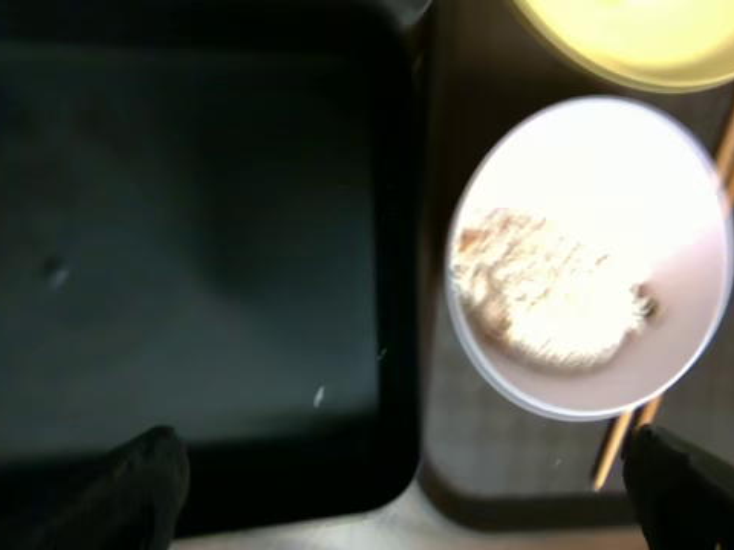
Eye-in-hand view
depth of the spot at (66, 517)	0.067 metres.
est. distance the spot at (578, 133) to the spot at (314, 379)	0.157 metres.
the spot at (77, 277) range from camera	0.200 metres.
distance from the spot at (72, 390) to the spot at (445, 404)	0.155 metres.
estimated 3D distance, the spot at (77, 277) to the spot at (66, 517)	0.155 metres.
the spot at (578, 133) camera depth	0.209 metres.
